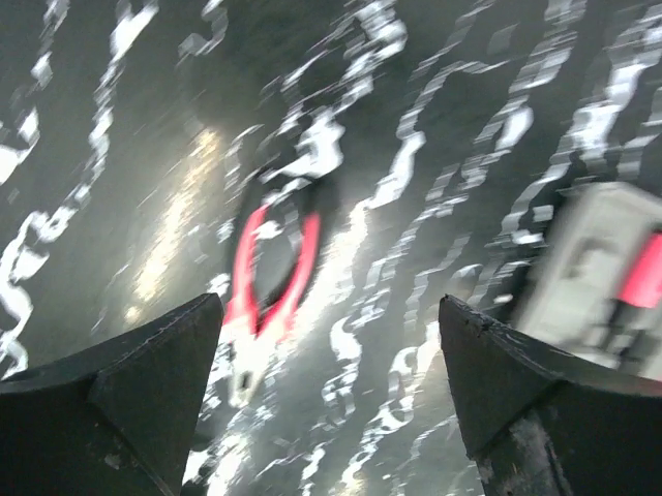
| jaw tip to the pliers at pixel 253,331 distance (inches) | 5.1 |
